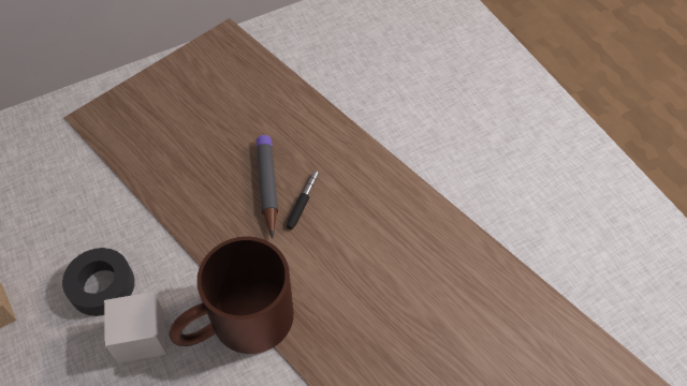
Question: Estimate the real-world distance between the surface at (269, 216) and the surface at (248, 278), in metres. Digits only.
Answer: 0.06

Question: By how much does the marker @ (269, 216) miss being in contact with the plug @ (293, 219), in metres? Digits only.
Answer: 0.01

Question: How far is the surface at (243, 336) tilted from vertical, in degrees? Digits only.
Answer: 1

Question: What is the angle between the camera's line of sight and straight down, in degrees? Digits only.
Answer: 33

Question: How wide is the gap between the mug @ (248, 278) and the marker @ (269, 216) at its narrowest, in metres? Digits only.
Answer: 0.04

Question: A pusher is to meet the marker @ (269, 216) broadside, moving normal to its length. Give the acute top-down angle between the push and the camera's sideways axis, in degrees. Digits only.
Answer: 8

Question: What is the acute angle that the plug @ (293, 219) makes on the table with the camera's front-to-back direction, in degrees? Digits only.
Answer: 20

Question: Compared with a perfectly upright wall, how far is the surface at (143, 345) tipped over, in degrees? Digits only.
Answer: 0

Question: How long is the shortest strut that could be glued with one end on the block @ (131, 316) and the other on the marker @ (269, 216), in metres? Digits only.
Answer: 0.12

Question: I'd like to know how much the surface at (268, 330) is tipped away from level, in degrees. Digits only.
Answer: 89

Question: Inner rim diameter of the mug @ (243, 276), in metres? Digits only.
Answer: 0.07

